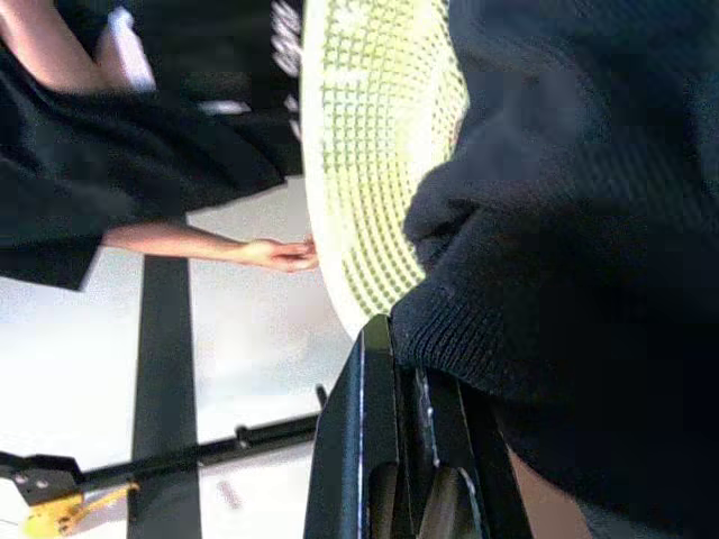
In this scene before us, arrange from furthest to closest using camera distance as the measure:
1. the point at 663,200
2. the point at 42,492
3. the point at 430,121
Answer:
the point at 42,492 > the point at 430,121 > the point at 663,200

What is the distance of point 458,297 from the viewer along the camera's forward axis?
0.229 feet

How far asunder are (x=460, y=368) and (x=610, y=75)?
48 mm

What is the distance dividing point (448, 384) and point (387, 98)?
0.355m

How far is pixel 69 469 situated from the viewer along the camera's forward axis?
2.533ft

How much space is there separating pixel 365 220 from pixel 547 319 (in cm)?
30.5

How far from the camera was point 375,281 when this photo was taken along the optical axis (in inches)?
14.09

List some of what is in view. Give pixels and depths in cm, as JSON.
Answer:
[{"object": "dark knit", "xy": [563, 281], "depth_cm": 7.0}]

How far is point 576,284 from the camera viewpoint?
69 millimetres

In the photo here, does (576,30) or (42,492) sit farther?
(42,492)

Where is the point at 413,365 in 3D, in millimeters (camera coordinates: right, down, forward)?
(8, 15, 70)

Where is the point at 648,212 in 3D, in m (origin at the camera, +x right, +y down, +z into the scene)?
(0.039, -0.008, 0.061)

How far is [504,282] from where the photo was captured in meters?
0.070

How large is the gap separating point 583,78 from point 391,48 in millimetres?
310

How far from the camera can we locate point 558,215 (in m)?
0.067

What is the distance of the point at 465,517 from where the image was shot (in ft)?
0.198

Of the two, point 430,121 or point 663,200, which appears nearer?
point 663,200

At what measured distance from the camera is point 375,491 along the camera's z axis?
6.1 cm
